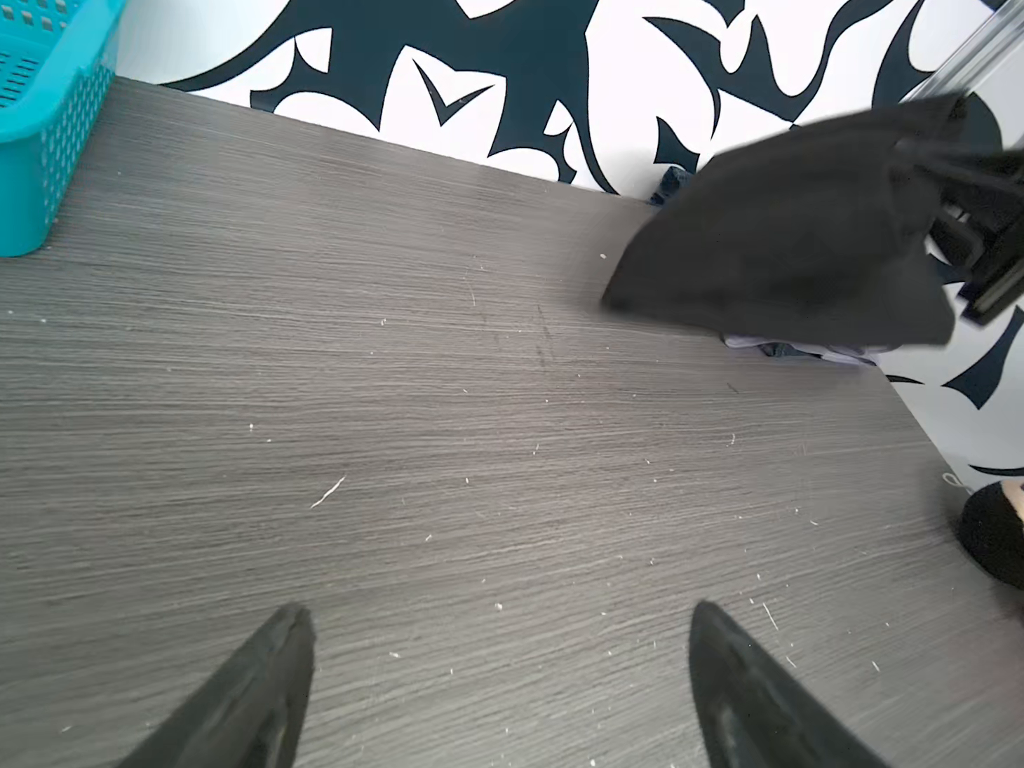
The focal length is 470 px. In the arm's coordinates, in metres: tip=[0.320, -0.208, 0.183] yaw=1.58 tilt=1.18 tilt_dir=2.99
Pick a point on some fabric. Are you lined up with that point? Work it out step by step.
Fabric: pixel (783, 250)
Spot straight below the gripper: (350, 719)
Gap right in the image ≈ 0.220 m
Gap up in the image ≈ 0.237 m
Image right, in the arm's axes = (cos(yaw), sin(yaw)) = (cos(1.58), sin(1.58)) = (-0.009, 1.000)
Image up, in the arm's axes = (-sin(yaw), cos(yaw)) = (-1.000, -0.009)
Move = gap right × image right + gap up × image up = 0.220 × (-0.009, 1.000) + 0.237 × (-1.000, -0.009) = (-0.239, 0.218) m
New position = tip + move = (0.320, -0.208) + (-0.239, 0.218) = (0.081, 0.010) m
Length of the move = √((-0.239)² + 0.218²) = 0.323 m
Lined up (within 0.02 m)? 0.323 ≥ 0.02, so no
